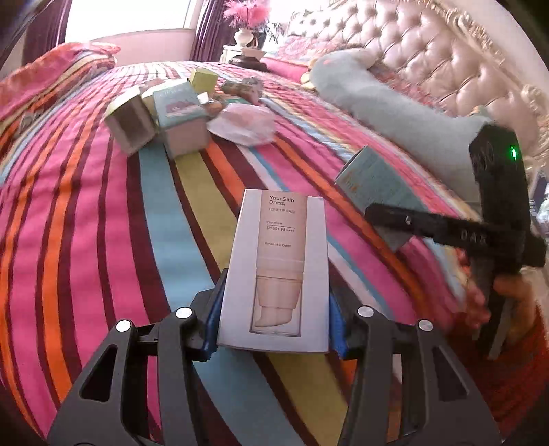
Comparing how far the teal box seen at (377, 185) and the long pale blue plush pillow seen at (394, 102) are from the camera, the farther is the long pale blue plush pillow.
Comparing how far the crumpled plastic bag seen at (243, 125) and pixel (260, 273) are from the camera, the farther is the crumpled plastic bag seen at (243, 125).
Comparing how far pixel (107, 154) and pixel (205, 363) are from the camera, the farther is pixel (107, 154).
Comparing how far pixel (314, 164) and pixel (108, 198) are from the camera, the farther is pixel (314, 164).
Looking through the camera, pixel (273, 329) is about 8.1 cm away.
